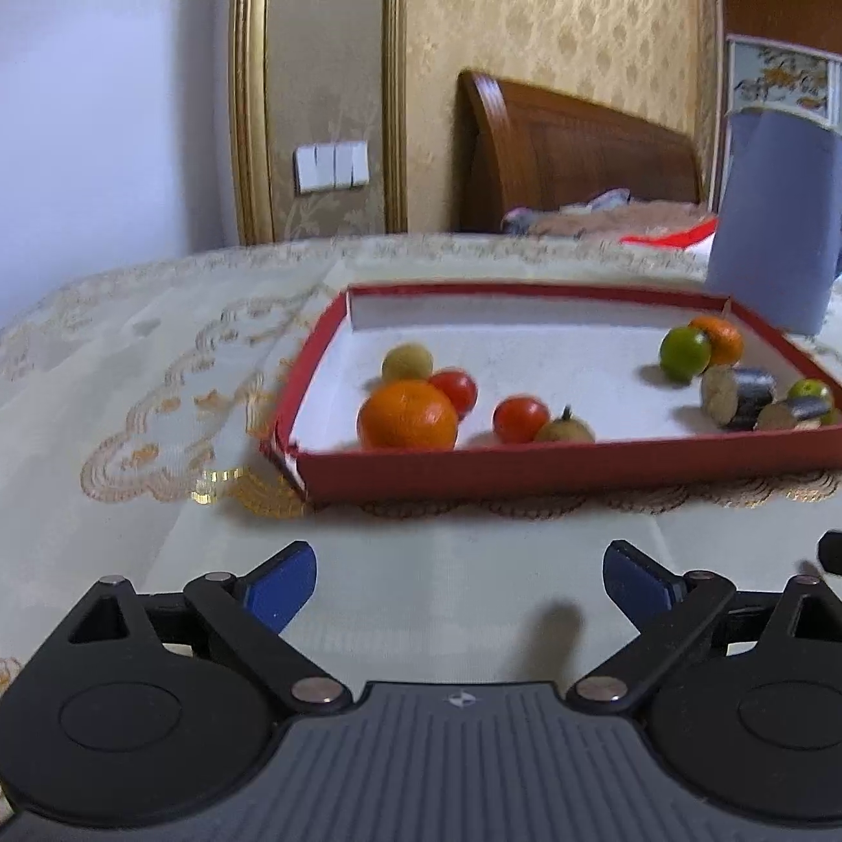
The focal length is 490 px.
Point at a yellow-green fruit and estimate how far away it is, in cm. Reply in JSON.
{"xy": [409, 361], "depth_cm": 26.5}
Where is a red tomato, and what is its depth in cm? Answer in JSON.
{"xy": [521, 416], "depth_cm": 22.1}
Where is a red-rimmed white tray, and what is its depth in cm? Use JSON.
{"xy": [581, 346], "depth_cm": 33.2}
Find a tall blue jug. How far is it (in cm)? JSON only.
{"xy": [780, 252], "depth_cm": 37.8}
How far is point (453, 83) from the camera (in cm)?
102.9
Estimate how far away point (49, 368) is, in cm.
31.2
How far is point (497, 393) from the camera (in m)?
0.278
